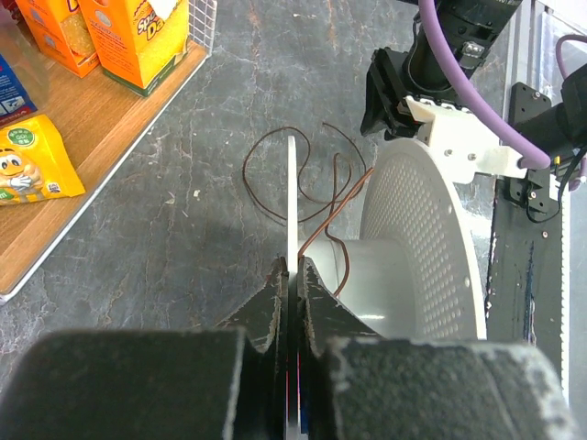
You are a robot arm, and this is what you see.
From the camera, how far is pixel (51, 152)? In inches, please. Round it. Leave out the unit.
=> 11
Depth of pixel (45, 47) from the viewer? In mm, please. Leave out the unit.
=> 309
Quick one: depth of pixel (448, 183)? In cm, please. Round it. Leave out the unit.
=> 14
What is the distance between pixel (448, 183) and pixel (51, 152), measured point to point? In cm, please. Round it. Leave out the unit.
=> 29
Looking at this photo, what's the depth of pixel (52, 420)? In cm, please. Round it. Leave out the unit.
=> 3
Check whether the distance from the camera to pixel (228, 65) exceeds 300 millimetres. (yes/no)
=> yes
